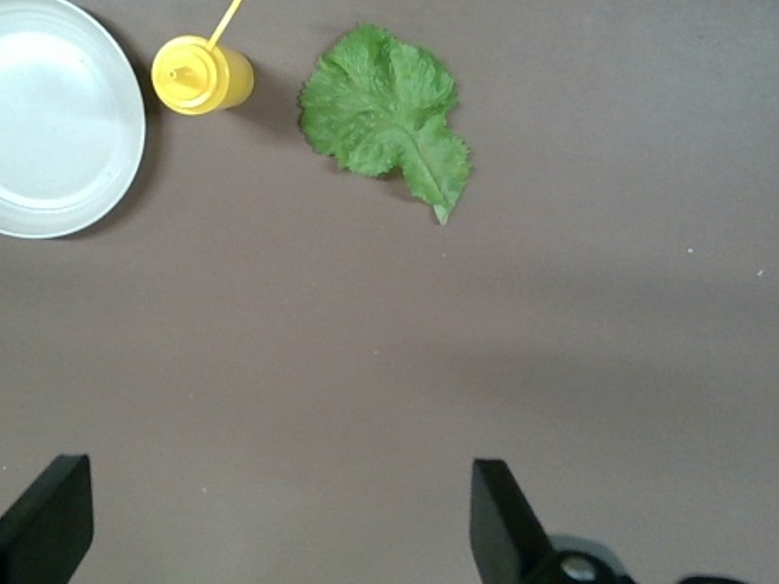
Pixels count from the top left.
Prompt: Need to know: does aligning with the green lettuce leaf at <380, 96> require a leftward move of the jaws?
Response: Nope

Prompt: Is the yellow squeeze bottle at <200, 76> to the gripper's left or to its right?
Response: left

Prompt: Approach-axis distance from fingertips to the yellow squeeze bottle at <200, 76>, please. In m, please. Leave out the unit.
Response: 0.237

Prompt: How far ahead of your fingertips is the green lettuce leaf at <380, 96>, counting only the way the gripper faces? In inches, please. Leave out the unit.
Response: 14.6

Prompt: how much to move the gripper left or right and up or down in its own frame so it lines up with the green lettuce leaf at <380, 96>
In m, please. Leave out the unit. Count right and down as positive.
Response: 0.054, -0.130

